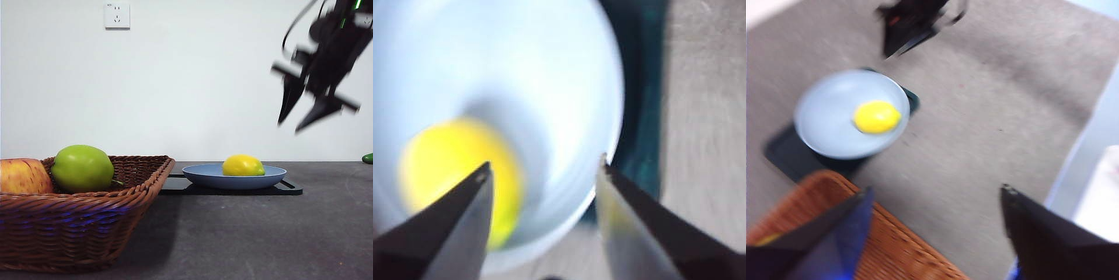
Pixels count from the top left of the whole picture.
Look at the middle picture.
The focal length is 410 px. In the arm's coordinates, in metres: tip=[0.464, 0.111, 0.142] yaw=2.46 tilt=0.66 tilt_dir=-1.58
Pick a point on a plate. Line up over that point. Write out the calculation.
Plate: at (484, 29)
Where the gripper would land: (637, 173)
Offset right in the image ≈ -0.092 m
Offset up in the image ≈ 0.086 m
Image right, in the arm's axes = (cos(yaw), sin(yaw)) = (cos(2.46), sin(2.46)) = (-0.777, 0.630)
Image up, in the arm's axes = (-sin(yaw), cos(yaw)) = (-0.630, -0.777)
Move = offset right × image right + offset up × image up = -0.092 × (-0.777, 0.630) + 0.086 × (-0.630, -0.777) = (0.017, -0.125) m
Goal = tip + move = (0.464, 0.111) + (0.017, -0.125) = (0.481, -0.014) m
Distance to move = √(0.017² + (-0.125)²) = 0.126 m
Lined up already (within 0.02 m)? 0.126 ≥ 0.02, so no
